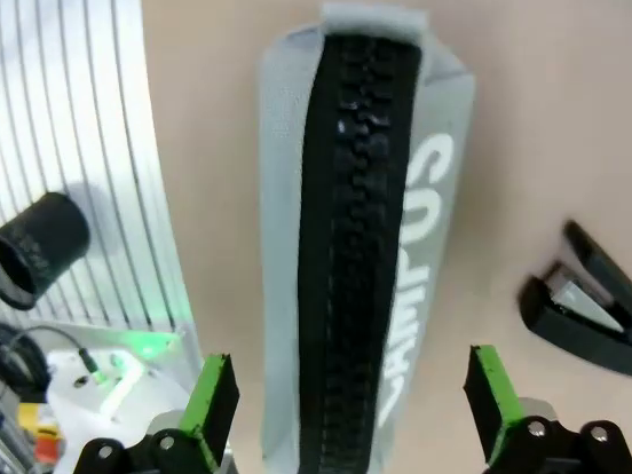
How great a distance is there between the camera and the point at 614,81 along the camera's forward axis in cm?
14.9

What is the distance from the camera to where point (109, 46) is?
0.307 m

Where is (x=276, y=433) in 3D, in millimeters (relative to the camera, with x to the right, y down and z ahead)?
(-18, 85, 167)

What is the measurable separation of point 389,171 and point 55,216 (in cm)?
36.8

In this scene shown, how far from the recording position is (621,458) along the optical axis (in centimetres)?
6.7

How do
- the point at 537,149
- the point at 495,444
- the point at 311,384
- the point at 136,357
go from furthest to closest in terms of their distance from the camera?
the point at 136,357
the point at 537,149
the point at 311,384
the point at 495,444

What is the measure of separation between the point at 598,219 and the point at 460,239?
7.6 centimetres

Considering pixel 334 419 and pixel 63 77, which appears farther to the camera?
pixel 63 77

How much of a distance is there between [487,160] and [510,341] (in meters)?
0.109

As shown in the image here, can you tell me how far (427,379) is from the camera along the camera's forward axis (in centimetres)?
23.7

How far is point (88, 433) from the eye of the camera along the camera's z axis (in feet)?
1.207

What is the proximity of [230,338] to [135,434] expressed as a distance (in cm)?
25.3

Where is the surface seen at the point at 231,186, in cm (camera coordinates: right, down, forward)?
(-4.0, -2.5, 19.7)

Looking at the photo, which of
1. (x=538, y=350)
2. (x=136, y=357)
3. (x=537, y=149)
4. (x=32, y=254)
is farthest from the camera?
(x=136, y=357)

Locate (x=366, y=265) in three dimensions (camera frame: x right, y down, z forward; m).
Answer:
(0.014, 0.008, 0.116)

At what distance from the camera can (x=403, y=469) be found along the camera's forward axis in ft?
0.931

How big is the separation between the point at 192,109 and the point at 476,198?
139 millimetres

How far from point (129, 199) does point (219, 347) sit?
0.202 metres

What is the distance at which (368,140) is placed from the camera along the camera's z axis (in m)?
0.106

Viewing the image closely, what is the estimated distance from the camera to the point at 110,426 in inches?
14.69

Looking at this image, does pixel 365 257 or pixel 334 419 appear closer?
pixel 365 257

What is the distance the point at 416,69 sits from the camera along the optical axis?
10.7 centimetres
